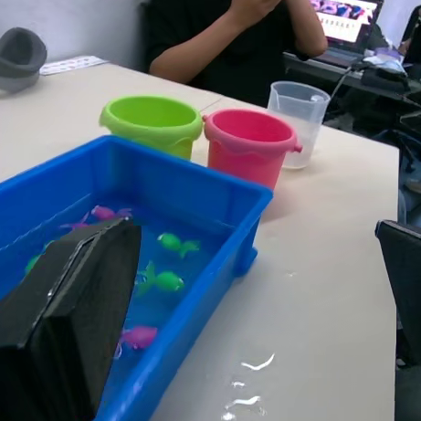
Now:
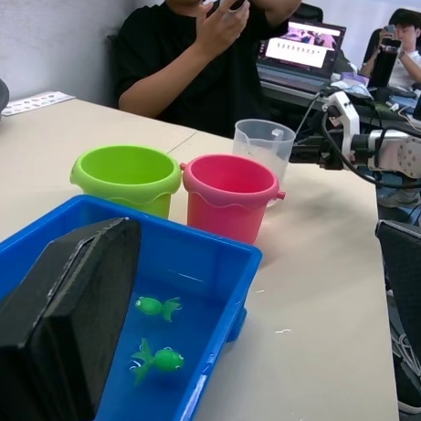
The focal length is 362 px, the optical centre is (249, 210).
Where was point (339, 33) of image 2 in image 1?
[376, 6]
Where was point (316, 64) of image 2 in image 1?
[350, 38]
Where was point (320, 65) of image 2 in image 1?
[353, 39]
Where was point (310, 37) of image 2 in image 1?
[345, 10]
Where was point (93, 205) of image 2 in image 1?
[119, 144]
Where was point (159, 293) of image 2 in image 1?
[176, 230]
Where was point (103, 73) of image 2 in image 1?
[136, 40]
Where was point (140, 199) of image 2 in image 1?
[162, 141]
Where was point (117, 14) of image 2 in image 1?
out of view
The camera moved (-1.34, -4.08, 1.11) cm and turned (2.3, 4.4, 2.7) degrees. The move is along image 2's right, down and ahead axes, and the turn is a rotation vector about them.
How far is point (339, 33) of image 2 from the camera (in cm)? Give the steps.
Same point in image 1: (376, 6)
Lens distortion: small
Without the rotation = (376, 6) rotated by (-2.3, -4.4, -2.7) degrees = (334, 24)
Disparity in y = 24 − 33 = -9 px, too small to triangulate
Depth ≈ 121.9 cm
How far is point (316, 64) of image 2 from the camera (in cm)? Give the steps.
Same point in image 1: (350, 38)
Lens distortion: small
Without the rotation = (350, 38) rotated by (-2.3, -4.4, -2.7) degrees = (312, 55)
Disparity in y = 55 − 64 = -9 px, too small to triangulate
Depth ≈ 126.6 cm
